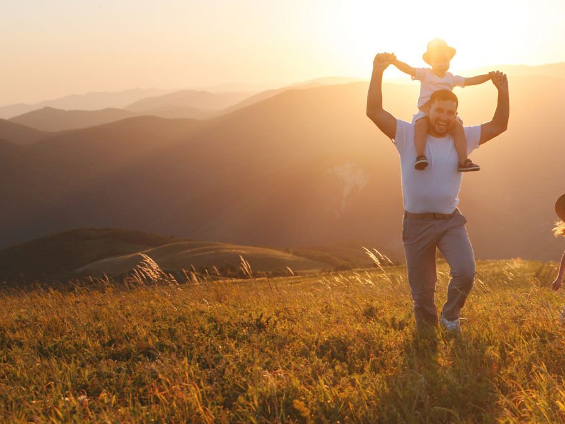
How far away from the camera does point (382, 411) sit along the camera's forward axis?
3.34 meters

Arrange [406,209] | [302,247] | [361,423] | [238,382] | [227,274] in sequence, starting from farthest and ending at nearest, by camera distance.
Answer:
[302,247] > [227,274] > [406,209] > [238,382] > [361,423]

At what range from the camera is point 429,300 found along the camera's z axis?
565cm

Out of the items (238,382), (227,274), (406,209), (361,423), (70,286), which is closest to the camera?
(361,423)

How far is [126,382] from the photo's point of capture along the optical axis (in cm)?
414

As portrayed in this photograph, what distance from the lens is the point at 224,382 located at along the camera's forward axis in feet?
13.3

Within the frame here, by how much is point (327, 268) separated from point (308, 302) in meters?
30.2

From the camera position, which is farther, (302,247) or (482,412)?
(302,247)

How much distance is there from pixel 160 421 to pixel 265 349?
152 centimetres

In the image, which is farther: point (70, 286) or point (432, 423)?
point (70, 286)

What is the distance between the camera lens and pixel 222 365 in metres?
4.33

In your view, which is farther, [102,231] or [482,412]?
[102,231]

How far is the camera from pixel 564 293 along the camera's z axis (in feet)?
28.7

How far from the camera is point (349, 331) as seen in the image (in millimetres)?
5279

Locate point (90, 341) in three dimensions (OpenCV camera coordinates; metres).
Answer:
(-1.56, 1.06, 5.34)

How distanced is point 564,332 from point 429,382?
5.57 ft

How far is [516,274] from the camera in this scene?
1595 centimetres

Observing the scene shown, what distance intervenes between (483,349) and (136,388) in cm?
241

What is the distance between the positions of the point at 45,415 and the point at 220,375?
1095 mm

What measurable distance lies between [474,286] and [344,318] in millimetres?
4593

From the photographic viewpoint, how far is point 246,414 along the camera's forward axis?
11.2ft

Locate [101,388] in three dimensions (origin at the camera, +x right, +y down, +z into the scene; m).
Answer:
(-1.13, 1.12, 4.09)

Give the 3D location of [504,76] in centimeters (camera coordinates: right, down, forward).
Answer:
(201, -123, 555)
